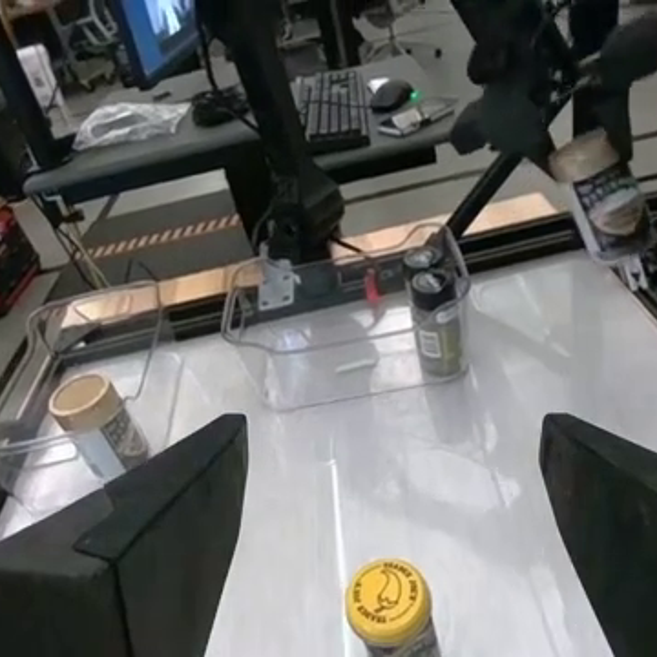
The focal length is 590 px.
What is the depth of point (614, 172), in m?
0.502
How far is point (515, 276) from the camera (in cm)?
75.9
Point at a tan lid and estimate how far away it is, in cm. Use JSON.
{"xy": [84, 400], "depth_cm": 54.6}
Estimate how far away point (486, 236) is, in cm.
82.3
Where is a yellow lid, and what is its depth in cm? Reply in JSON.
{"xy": [387, 595], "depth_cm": 33.9}
